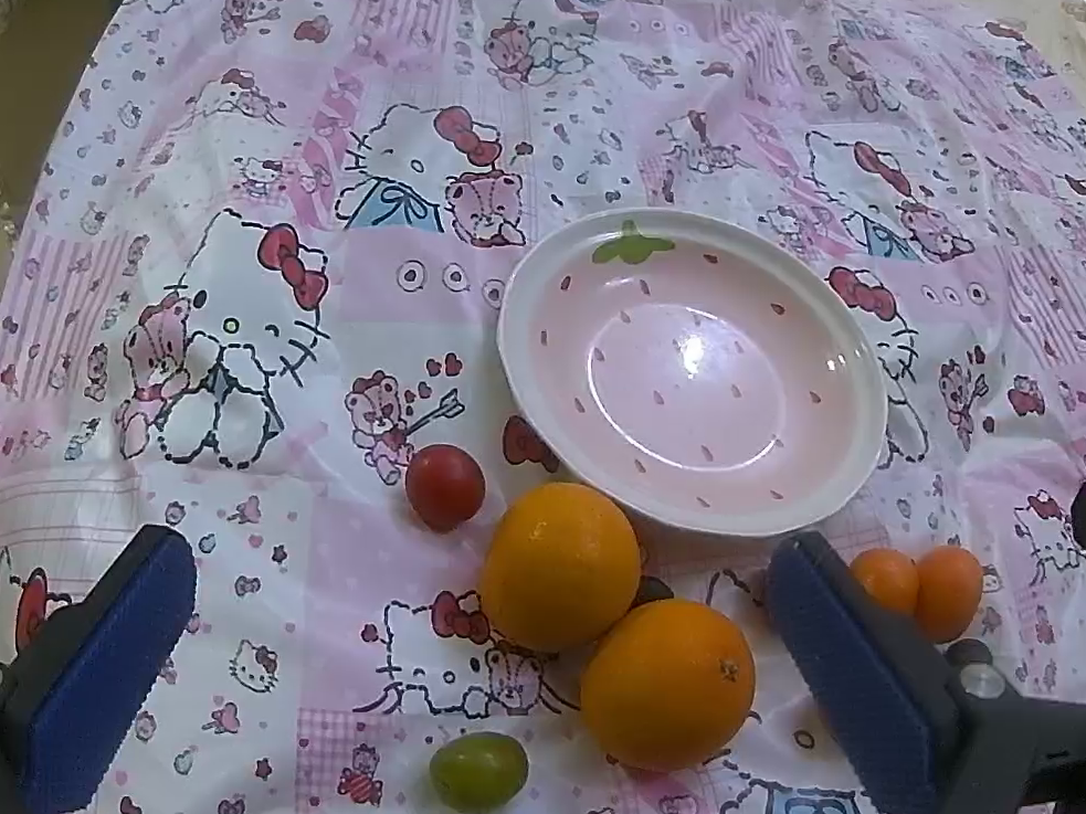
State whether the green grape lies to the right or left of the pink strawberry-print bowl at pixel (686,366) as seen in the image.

left

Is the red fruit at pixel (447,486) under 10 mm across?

no

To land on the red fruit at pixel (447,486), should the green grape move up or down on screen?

up

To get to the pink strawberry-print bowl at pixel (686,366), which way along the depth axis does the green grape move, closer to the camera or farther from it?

farther

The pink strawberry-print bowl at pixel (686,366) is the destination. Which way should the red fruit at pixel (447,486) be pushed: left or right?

right

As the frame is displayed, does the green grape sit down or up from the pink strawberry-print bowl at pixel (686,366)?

down

